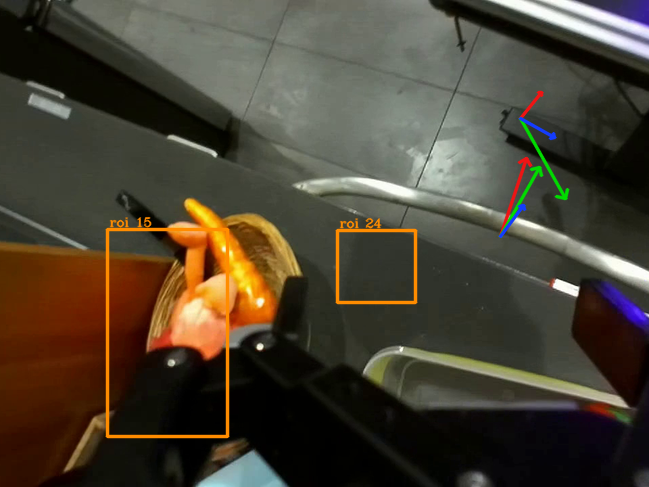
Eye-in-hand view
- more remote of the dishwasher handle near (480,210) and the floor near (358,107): the floor
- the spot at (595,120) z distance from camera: 1.111m
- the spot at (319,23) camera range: 1.376m
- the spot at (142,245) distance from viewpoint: 0.589m
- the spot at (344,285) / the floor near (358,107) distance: 0.918m
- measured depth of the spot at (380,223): 0.485m
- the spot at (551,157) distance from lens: 1.135m
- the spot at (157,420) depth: 0.091m
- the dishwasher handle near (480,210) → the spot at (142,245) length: 0.389m
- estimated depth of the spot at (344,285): 0.492m
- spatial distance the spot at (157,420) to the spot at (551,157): 1.209m
